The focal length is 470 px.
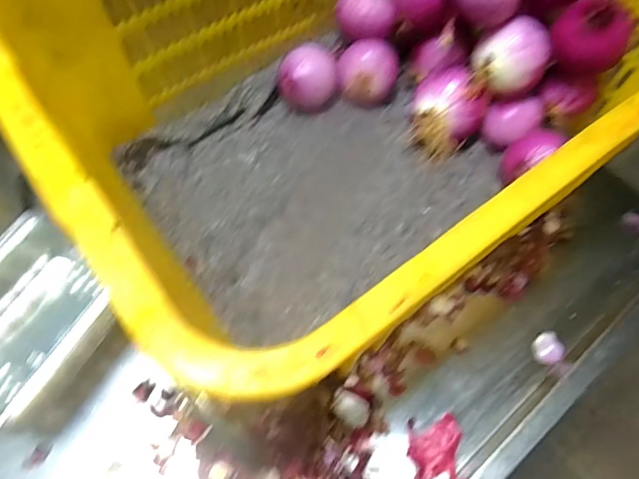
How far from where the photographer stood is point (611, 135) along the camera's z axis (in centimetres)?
27.8

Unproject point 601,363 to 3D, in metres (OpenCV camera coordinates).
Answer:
(0.285, 0.126, 0.478)

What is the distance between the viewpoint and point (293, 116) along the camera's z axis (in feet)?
2.123

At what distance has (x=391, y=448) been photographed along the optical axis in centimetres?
46.7

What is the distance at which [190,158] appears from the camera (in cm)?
60.5

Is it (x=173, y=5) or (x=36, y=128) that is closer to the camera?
(x=36, y=128)

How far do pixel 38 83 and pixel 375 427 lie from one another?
0.467m

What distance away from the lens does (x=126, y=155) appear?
568mm

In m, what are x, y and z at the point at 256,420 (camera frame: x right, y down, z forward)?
(-0.060, 0.172, 0.450)

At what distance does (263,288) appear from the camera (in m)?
0.526

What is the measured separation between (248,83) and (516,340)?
46.1 centimetres

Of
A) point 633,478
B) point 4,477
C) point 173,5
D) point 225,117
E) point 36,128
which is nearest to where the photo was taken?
point 36,128

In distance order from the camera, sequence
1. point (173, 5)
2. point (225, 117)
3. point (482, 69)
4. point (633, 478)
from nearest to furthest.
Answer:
point (173, 5) < point (482, 69) < point (225, 117) < point (633, 478)

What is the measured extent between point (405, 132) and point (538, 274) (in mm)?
248

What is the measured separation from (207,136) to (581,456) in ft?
3.844

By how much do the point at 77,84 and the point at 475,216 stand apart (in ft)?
1.397

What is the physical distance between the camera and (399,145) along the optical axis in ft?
2.065

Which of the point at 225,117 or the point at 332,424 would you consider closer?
the point at 332,424

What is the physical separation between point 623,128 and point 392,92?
0.439 meters

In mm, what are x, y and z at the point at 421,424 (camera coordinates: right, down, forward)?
(104, 188, 481)

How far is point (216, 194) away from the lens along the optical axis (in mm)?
585

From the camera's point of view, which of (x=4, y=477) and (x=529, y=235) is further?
(x=529, y=235)

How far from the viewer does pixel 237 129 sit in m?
0.633
